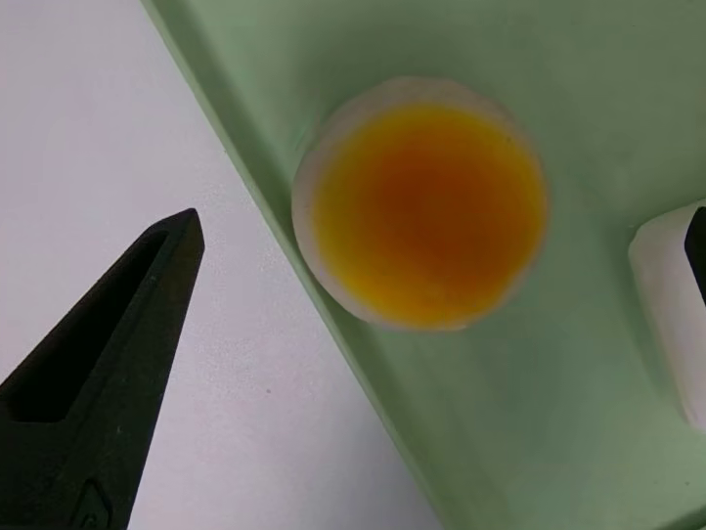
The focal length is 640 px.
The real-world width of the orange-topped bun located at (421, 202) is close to 6.1 cm.
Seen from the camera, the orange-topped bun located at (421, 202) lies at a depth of 14.9 cm.
